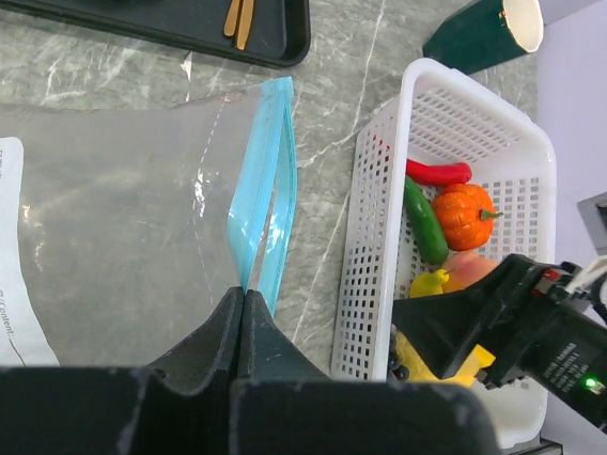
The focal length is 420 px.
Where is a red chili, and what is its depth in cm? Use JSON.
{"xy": [438, 173], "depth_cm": 49.1}
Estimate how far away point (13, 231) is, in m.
0.29
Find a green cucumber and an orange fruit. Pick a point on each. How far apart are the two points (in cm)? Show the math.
Green cucumber: at (423, 220), depth ~ 47.5 cm
Orange fruit: at (466, 215), depth ~ 47.8 cm
Difference across the image ~ 5.1 cm
Depth difference = 47.8 - 47.5 = 0.3 cm
Straight-line distance = sqrt(difference across the image**2 + depth difference**2) = sqrt(5.1**2 + 0.3**2) = 5.1 cm
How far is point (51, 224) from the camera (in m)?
0.30
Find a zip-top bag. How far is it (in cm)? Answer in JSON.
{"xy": [105, 225], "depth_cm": 32.2}
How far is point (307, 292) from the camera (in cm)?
42.8
